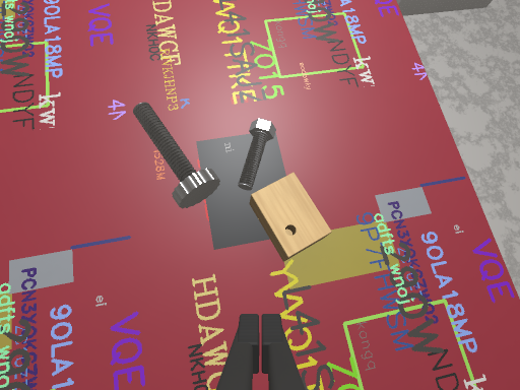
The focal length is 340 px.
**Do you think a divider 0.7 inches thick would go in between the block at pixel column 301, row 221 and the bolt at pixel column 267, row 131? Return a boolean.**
false

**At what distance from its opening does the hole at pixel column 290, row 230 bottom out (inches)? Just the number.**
0.8

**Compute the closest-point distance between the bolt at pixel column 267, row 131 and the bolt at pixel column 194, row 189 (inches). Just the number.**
0.7

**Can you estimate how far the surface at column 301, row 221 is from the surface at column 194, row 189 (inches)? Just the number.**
4.2

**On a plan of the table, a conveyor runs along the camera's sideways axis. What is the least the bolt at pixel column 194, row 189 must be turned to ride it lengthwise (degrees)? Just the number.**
54

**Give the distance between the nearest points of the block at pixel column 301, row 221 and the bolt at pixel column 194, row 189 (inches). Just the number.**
1.3

